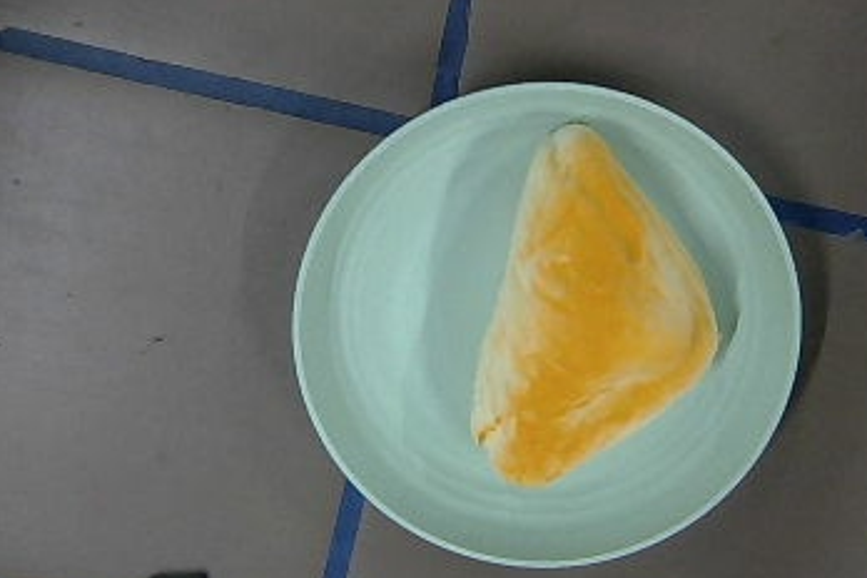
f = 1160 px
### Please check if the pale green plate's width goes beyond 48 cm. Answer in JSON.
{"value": false}

